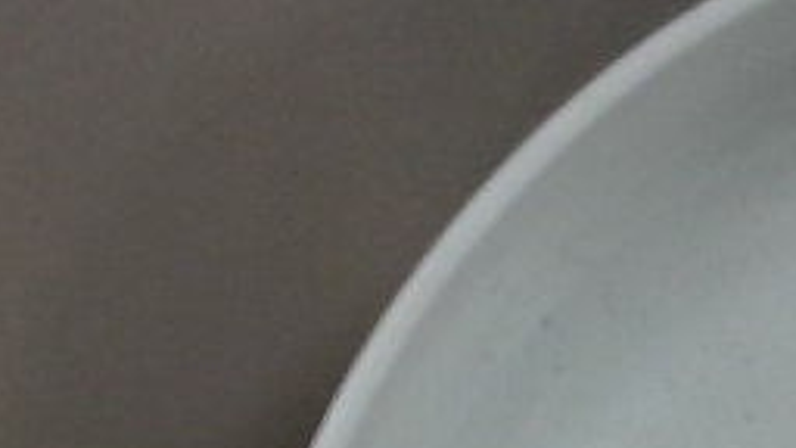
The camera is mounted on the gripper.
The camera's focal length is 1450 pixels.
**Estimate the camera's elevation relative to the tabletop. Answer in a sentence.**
The camera is at 0.161 m.

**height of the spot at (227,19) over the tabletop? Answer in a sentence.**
It's 0.000 m up.

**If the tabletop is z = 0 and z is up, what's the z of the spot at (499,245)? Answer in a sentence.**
Its height is 0.019 m.

